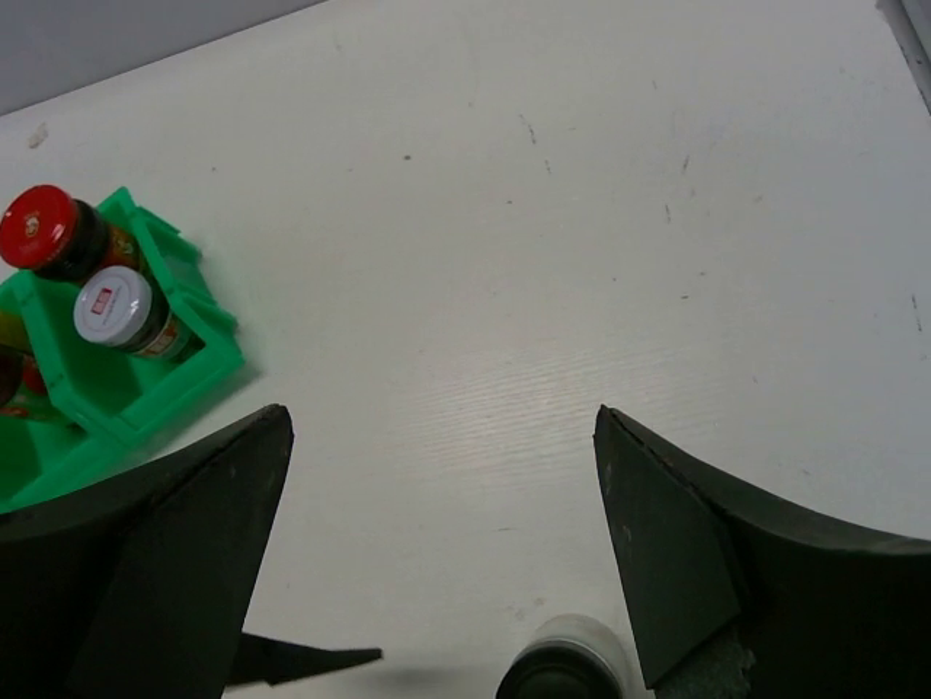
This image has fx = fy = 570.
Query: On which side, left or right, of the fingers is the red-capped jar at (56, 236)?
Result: Left.
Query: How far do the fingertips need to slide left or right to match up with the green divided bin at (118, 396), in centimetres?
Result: Close to 29.0 centimeters to the left.
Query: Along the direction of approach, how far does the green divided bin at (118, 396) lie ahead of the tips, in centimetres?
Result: 19.4 centimeters in the pointing direction.
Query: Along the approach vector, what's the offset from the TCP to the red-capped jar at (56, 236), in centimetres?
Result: Around 23.7 centimeters forward.
